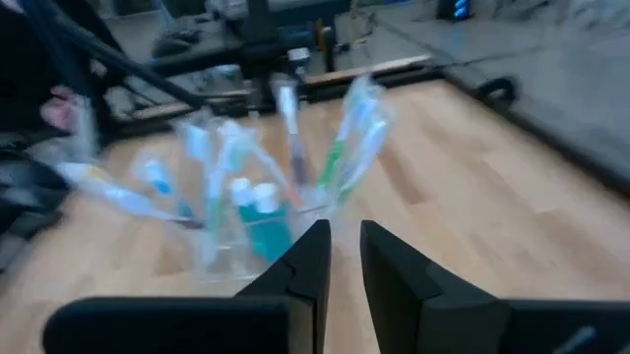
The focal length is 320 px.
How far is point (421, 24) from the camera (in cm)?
456.4
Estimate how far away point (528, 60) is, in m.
2.97
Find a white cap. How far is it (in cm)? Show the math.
Position in the image: (266, 191)
Edges: (264, 183), (268, 212)
Apparent size = √((268 - 264)² + (212 - 183)²) = 29 px
True size ≈ 2.8 cm
Distance = focal length · true size / apparent size = 320 · 2.8 / 29 = 30.9 cm
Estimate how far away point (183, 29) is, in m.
1.13
